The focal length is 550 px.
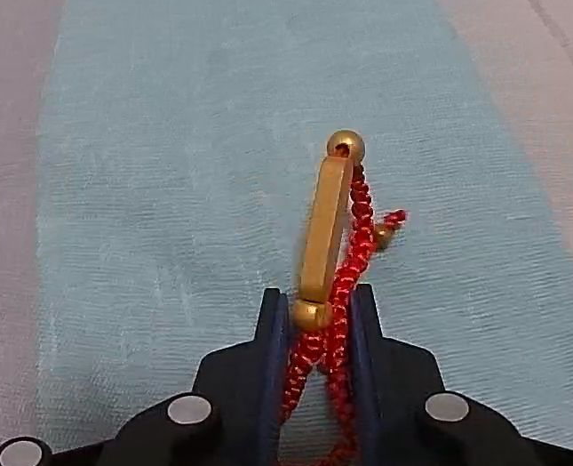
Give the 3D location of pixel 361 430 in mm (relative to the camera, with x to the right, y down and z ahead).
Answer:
(12, 34, 88)

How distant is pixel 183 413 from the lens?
79 millimetres

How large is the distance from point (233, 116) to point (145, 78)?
0.112 feet

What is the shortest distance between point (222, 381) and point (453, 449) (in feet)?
0.130

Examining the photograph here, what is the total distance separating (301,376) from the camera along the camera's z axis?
4.58 inches

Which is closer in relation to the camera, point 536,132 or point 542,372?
point 542,372

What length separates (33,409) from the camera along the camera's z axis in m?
0.116

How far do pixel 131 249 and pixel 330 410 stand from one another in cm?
6.4

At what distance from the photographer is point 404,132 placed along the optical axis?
0.160 meters

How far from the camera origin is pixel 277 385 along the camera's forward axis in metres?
0.092

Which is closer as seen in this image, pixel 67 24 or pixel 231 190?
pixel 231 190

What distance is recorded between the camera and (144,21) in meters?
0.183

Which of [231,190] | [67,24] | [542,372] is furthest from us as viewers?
[67,24]

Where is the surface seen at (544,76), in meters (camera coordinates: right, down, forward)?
(0.093, -0.055, 0.176)

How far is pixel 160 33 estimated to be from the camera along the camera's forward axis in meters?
0.180

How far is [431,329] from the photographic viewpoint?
0.129 meters

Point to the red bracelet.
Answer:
(334, 253)

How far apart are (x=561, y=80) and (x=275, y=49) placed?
10.5 centimetres
